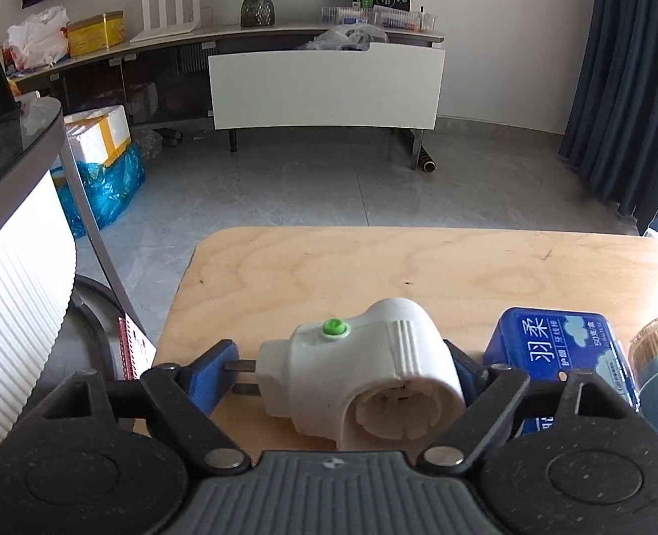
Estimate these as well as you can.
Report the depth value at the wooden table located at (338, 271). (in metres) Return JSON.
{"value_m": 0.213}

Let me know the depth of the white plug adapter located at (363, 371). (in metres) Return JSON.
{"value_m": 0.099}

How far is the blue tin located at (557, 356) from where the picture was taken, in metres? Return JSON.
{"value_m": 0.127}

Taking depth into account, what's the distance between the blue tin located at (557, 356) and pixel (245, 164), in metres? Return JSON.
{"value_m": 1.129}

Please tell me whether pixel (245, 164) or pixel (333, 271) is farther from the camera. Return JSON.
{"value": "pixel (245, 164)"}

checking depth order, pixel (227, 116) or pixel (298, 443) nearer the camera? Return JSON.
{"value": "pixel (298, 443)"}

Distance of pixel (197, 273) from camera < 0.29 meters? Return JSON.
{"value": true}

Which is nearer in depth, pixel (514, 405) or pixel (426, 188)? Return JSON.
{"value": "pixel (514, 405)"}

